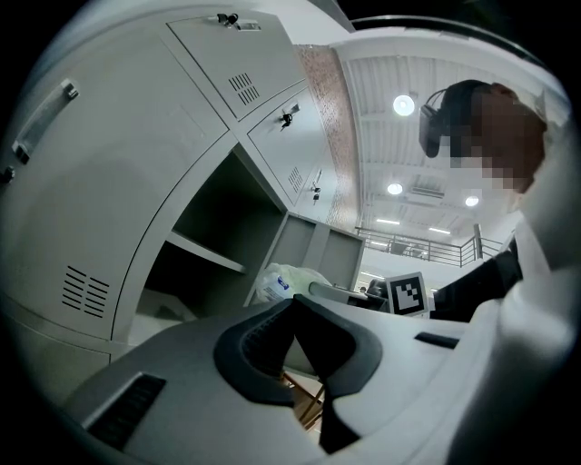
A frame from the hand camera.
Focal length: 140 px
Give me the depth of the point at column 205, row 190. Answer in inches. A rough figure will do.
Somewhere near 20 in.
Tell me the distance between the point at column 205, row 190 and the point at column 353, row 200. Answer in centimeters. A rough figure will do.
Best guess: 396 cm.
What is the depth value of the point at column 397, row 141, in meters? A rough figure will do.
Estimated at 2.80 m.
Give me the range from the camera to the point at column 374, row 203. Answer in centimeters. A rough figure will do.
Depth: 495 cm.
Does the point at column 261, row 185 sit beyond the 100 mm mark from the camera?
Yes.
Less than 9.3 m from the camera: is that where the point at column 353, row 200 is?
Yes.
